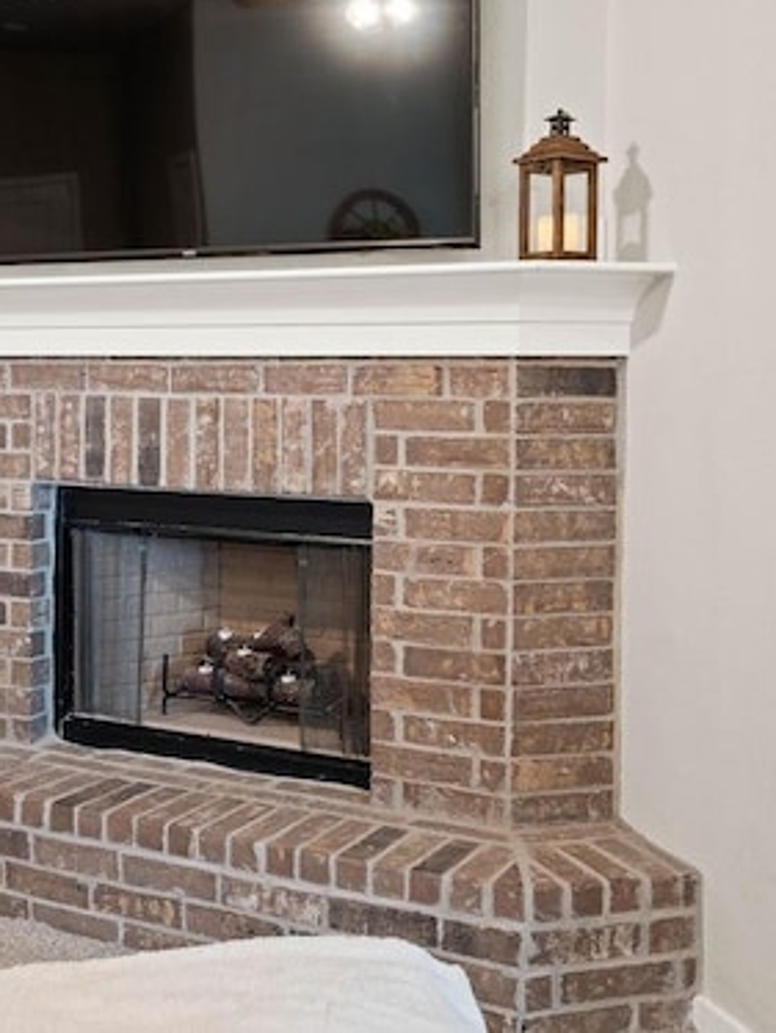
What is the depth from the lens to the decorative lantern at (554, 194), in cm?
268.8
